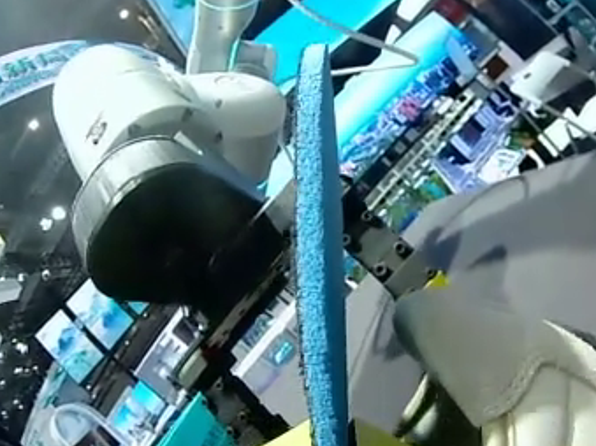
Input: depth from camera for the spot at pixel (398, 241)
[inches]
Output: The spot at pixel (398, 241) appears at a camera distance of 6.0 in.
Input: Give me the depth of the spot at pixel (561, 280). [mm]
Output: In this image, the depth of the spot at pixel (561, 280) is roughly 223 mm.
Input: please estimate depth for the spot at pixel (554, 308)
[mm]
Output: The spot at pixel (554, 308) appears at a camera distance of 208 mm.
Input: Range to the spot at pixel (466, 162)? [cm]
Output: From the viewpoint of this photo, the spot at pixel (466, 162) is 241.6 cm away.
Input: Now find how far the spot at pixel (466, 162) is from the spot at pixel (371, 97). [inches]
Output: The estimated distance from the spot at pixel (466, 162) to the spot at pixel (371, 97) is 32.7 in.
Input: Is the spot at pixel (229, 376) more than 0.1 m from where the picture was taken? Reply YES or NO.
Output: YES
